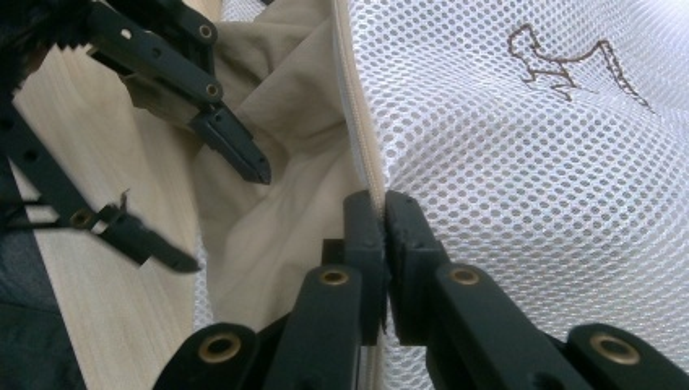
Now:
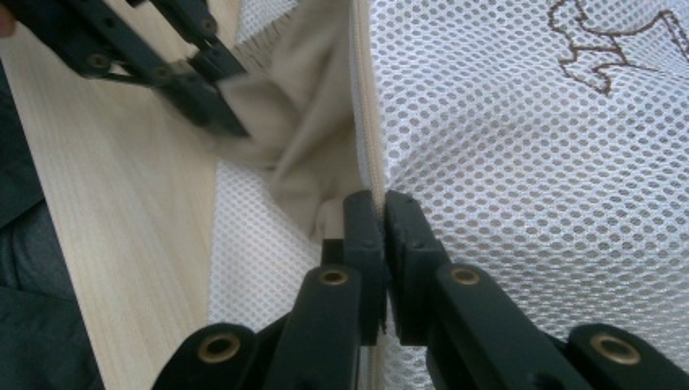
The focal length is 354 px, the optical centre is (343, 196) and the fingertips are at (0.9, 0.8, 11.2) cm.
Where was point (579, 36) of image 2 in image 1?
[534, 62]
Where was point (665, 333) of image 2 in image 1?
[623, 316]
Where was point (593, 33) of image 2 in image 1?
[545, 59]
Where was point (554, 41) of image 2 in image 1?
[515, 65]
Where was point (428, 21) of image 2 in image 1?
[405, 44]
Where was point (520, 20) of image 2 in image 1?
[484, 46]
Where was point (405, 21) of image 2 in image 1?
[384, 43]
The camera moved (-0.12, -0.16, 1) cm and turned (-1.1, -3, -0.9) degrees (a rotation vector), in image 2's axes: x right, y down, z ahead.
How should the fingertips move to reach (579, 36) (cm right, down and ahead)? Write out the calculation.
Same point in image 1: (534, 62)
Lens distortion: small
Without the rotation = (534, 62) rotated by (1.1, 3, 0.9) degrees = (562, 53)
Parallax in x = 562 - 579 = -17 px
Pixels from centre = 562 - 343 = 219 px
Depth = (focal length * move right - pixels from centre * move ahead) / parallax = (354 * (-0.12) - 219 * 1) / (-17) = (-42.48 - 219) / (-17) = -261.48 / (-17) = 15.4 cm
Right of the camera = (x - centre x) * depth / focal length = (579 - 343) * 15.4 / 354 = 10.3 cm
Down from the camera = (y - centre y) * depth / focal length = (36 - 196) * 15.4 / 354 = -7.0 cm
Offset = (right, down, depth) - fingertips = (10.3, -7.0, 15.4) - (0.9, 0.8, 11.2) = (9.4, -7.8, 4.2) cm
Would the fingertips close on that exact spot? no
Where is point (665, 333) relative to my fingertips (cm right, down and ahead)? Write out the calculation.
Same point in image 1: (623, 316)
Lens distortion: small, but the shift is too small to rely on once the turn is undone
Depth: about 13.2 cm
Right of the camera = (x - centre x) * depth / focal length = (665 - 343) * 13.2 / 354 = 12.0 cm
Down from the camera = (y - centre y) * depth / focal length = (333 - 196) * 13.2 / 354 = 5.1 cm
Offset = (right, down, depth) - fingertips = (12.0, 5.1, 13.2) - (0.9, 0.8, 11.2) = (11.1, 4.3, 2.0) cm
Would the fingertips close on that exact spot? no
